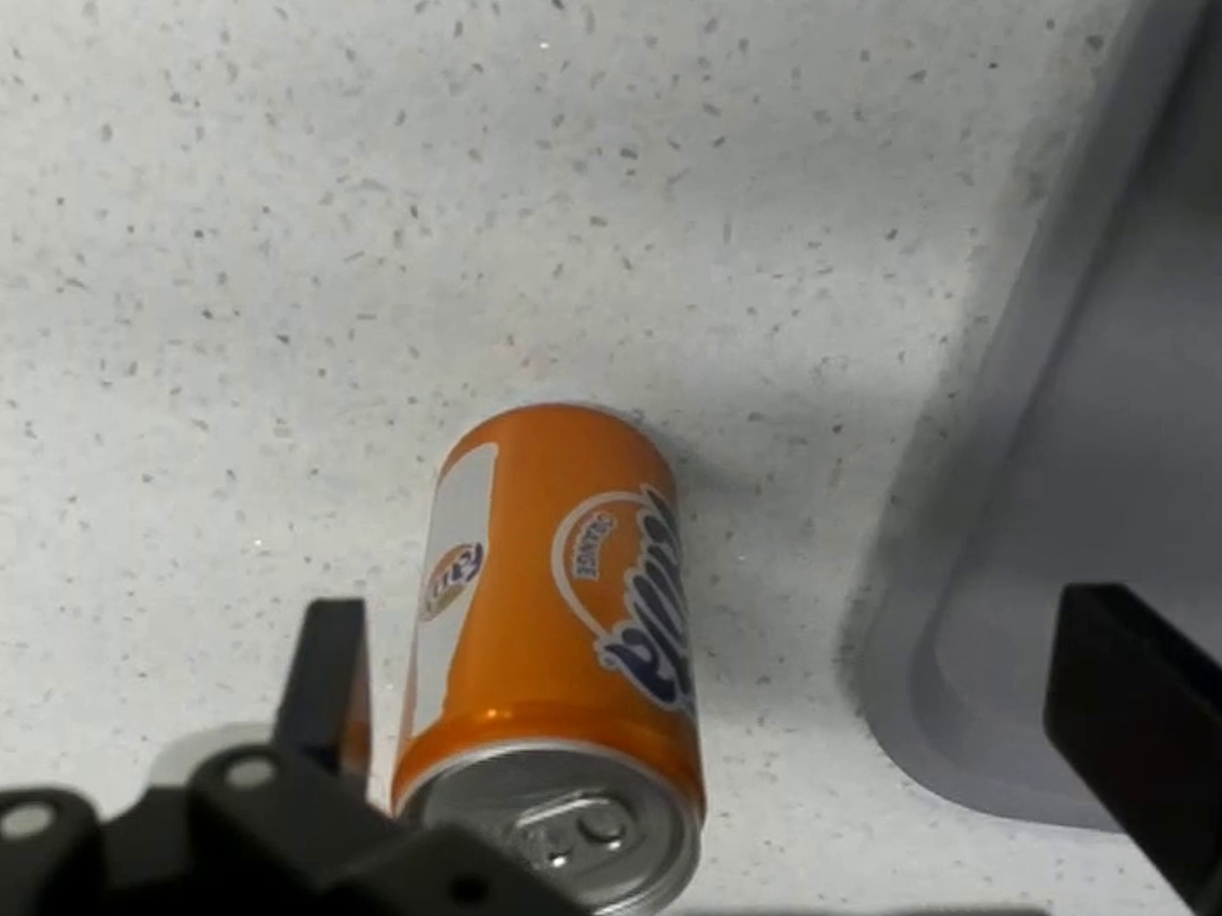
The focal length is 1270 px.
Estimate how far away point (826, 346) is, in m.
0.276
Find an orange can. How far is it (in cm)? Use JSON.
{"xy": [550, 727], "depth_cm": 21.0}
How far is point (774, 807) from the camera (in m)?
0.369
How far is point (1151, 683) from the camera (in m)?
0.138
